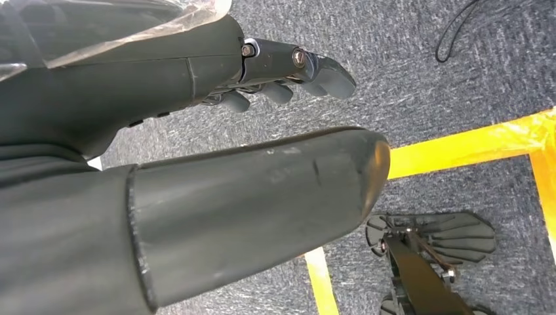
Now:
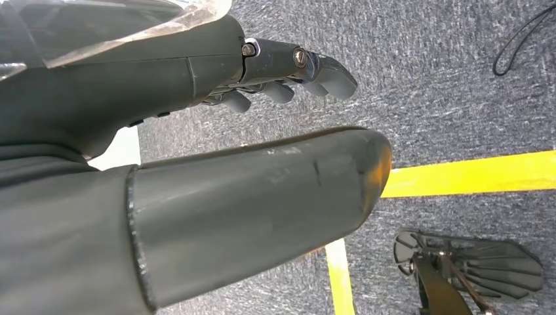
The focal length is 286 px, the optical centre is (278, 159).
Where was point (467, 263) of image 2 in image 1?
[432, 236]
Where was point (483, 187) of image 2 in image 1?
[438, 165]
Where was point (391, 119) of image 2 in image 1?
[351, 111]
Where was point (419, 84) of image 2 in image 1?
[374, 76]
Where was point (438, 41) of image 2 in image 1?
[387, 35]
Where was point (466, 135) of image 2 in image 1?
[419, 119]
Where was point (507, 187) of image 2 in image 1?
[458, 162]
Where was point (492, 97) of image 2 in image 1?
[438, 82]
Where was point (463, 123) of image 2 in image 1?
[415, 108]
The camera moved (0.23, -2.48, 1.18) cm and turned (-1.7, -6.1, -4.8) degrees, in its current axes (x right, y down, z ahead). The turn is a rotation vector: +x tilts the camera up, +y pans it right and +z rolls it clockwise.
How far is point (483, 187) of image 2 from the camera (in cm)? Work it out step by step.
In image 1: (438, 165)
Lens distortion: small
Corrected for the turn = (438, 165) rotated by (1.7, 6.1, 4.8) degrees = (480, 172)
Shift in y = 172 − 187 = -15 px
Pixels from centre = 172 − 159 = 13 px
Depth = (focal length × move down − pixels from centre × move ahead) ÷ shift = (286 × (-2.48) − 13 × 1.18) ÷ (-15) = (-709.28 − 15.34) ÷ (-15) = -724.62 ÷ (-15) = 48.3 cm
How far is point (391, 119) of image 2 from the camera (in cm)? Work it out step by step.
In image 1: (351, 111)
Lens distortion: small
Corrected for the turn = (351, 111) rotated by (1.7, 6.1, 4.8) degrees = (389, 108)
Shift in y = 108 − 119 = -11 px
Pixels from centre = 108 − 159 = -51 px
Depth = (focal length × move down − pixels from centre × move ahead) ÷ shift = (286 × (-2.48) − (-51) × 1.18) ÷ (-11) = (-709.28 − (-60.18)) ÷ (-11) = -649.1 ÷ (-11) = 59.0 cm
